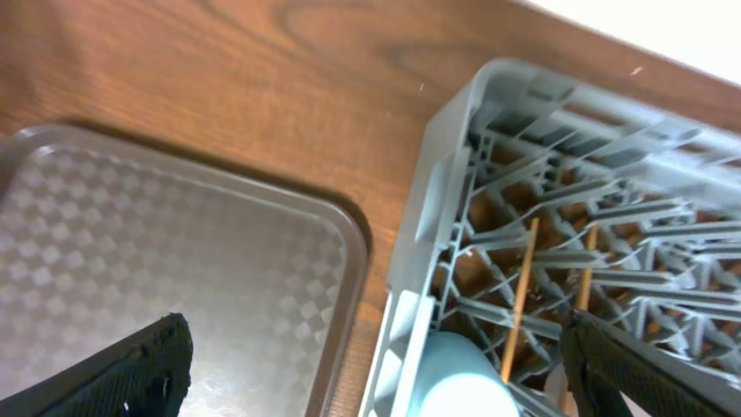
axial distance tip to the large grey plastic lattice crate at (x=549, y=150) - 252 mm.
